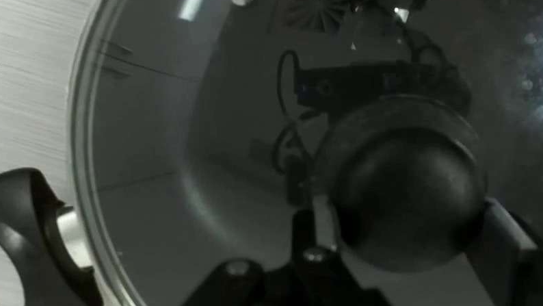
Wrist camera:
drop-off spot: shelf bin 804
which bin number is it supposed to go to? it should go to bin 804.
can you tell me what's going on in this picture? a gripper is closing around a round black grip in the middle of a shiny glass cover, with a dark handle off to the left and a reflection of the equipment in the glass.
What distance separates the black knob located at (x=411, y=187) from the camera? around 14.9 cm
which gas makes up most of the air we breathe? nitrogen
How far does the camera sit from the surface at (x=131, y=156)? around 22.2 cm
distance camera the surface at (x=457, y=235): around 14.9 cm
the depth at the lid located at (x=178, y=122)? around 21.7 cm
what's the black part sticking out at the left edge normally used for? it's a handle for holding or lifting a pot or pan.
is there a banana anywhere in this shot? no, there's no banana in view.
